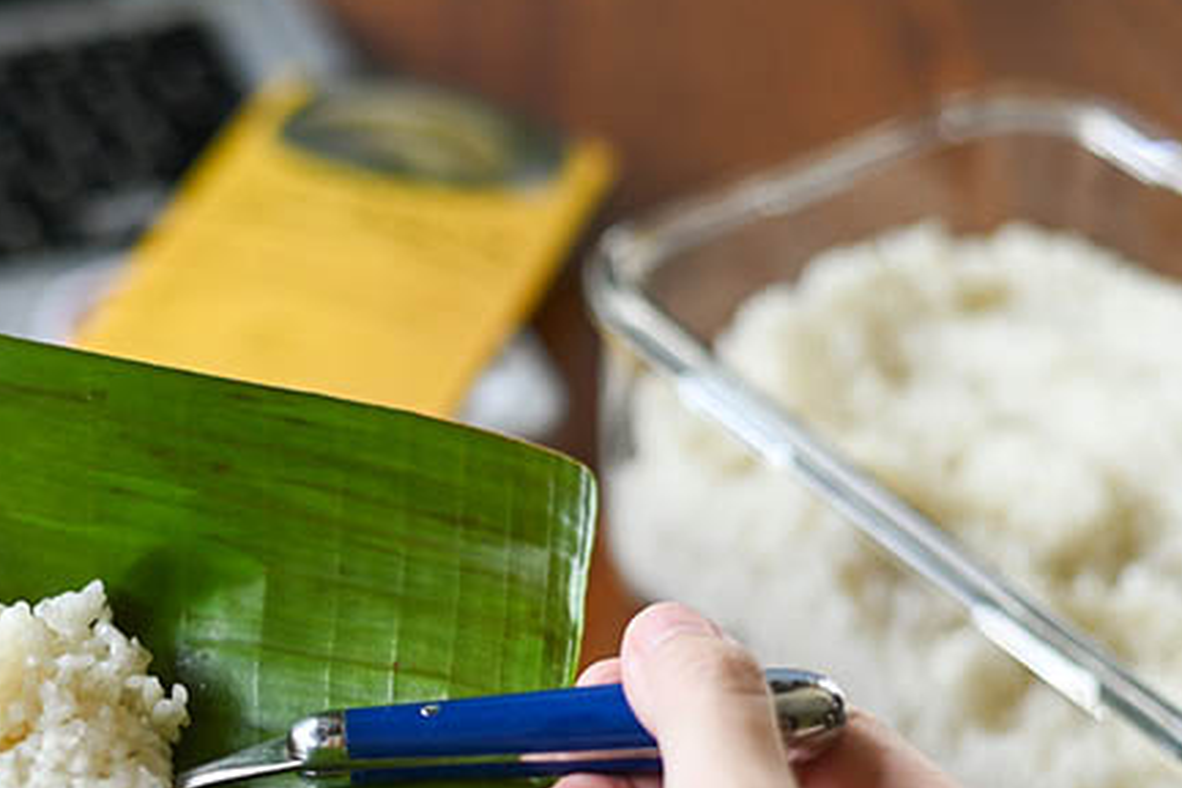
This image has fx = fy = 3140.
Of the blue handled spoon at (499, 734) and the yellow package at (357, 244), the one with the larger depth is the yellow package.
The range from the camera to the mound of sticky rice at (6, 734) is 638 millimeters.
